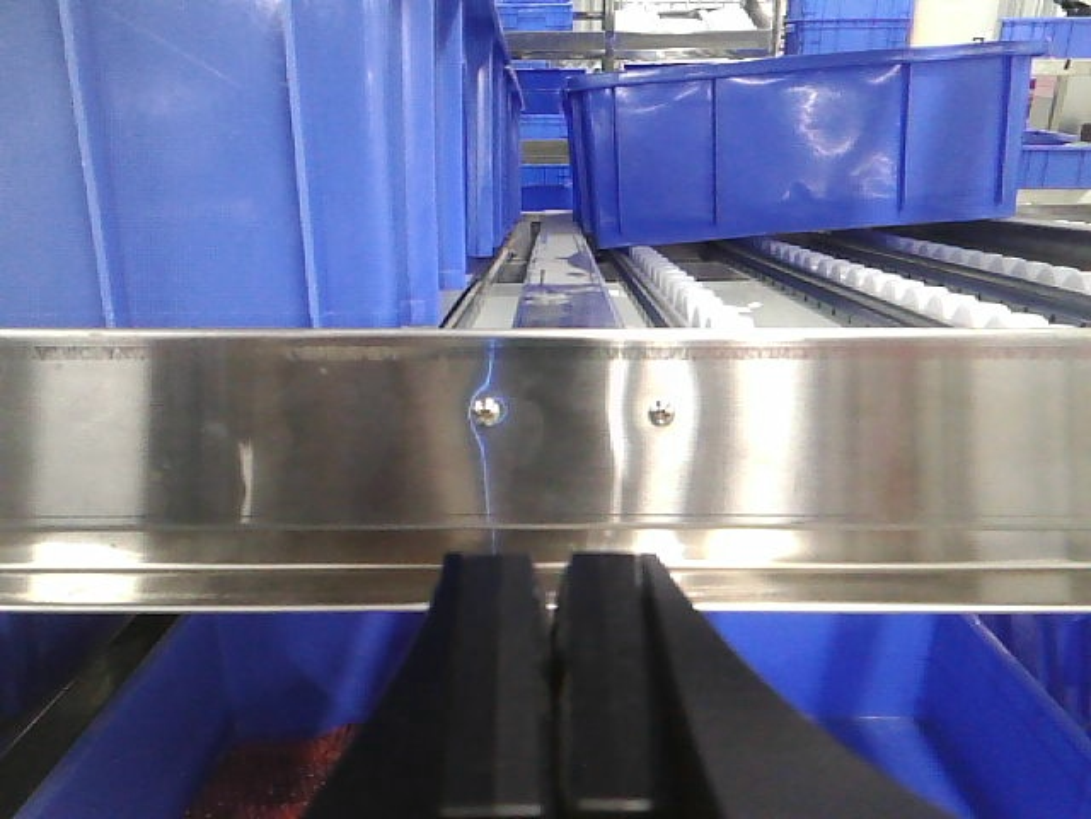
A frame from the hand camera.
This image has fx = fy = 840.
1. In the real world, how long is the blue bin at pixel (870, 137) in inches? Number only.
17.7
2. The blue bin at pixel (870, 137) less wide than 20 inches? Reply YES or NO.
YES
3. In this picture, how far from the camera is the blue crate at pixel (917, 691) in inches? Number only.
34.3
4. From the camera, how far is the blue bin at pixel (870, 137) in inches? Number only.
33.8
